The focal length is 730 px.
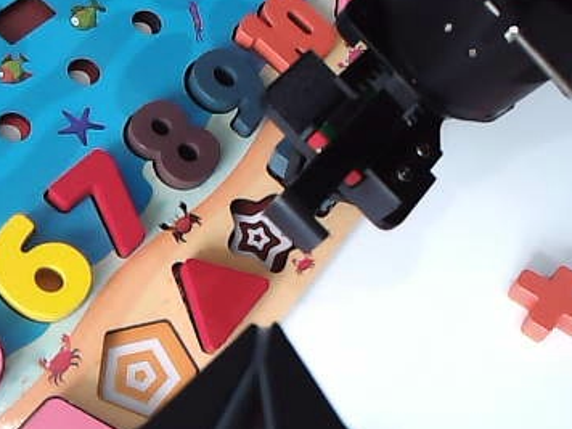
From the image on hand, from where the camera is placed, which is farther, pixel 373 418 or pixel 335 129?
pixel 373 418

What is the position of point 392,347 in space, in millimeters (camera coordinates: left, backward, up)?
(-47, -316, -58)

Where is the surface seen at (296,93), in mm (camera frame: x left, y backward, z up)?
(-3, -225, 37)

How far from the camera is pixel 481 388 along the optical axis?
1.034 ft

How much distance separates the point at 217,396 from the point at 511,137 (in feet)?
1.07

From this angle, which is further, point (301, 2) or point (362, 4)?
point (301, 2)

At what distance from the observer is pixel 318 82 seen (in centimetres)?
22.8

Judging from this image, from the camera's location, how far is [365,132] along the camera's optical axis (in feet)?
0.71

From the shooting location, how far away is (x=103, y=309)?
0.29 metres

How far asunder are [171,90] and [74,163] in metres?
0.06

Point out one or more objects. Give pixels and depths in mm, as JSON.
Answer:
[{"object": "puzzle board", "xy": [18, 121], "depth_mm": 309}]

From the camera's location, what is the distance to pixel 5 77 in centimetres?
31.0

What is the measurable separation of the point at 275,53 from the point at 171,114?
0.07 meters

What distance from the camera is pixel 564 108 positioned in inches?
15.79

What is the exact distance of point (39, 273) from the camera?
0.923ft

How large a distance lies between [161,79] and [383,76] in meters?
0.14

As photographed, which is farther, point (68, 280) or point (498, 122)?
point (498, 122)

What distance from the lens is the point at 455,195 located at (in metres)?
0.36
